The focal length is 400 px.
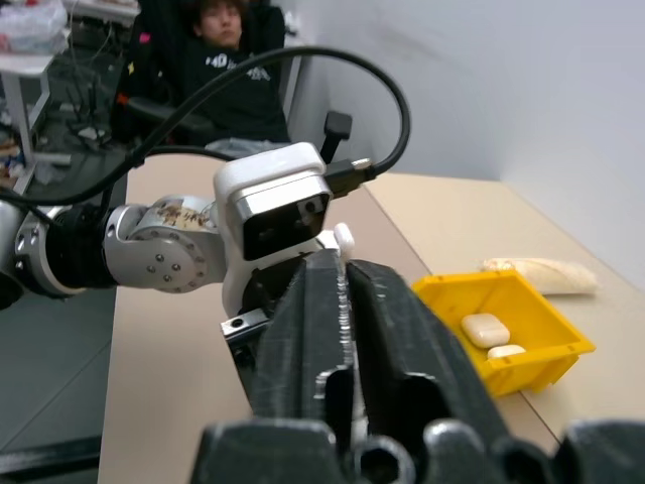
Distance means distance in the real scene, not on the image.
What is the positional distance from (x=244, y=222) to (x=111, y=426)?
0.722 feet

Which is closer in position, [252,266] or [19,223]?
[252,266]

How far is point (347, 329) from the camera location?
0.065m

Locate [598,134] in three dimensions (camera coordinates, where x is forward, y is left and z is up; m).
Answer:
(0.688, -0.488, 0.186)

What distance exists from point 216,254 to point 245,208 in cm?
9.6

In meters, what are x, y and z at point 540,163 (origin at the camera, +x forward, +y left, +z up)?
(0.787, -0.443, 0.154)

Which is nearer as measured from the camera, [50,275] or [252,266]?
[252,266]

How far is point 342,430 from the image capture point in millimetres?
62

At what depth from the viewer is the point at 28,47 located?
1236 mm

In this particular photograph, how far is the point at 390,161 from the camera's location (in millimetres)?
223

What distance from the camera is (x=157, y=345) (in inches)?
13.96

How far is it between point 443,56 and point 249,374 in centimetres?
105.4

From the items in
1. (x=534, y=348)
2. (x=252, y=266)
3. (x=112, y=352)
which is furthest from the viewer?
(x=534, y=348)

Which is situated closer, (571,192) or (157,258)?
(157,258)

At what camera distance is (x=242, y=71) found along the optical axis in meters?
0.211

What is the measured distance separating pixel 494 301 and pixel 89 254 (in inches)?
16.43

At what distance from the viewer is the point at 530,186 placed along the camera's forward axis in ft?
2.643

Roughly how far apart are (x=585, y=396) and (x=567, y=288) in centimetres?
18.8

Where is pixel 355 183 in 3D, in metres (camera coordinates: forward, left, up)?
(0.221, -0.020, 0.032)

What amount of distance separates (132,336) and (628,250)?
0.734 metres

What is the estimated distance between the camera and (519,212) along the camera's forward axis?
0.771 metres

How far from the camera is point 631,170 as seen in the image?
64.3cm

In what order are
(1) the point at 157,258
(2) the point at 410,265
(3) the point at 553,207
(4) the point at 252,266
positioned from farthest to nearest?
(3) the point at 553,207
(2) the point at 410,265
(1) the point at 157,258
(4) the point at 252,266
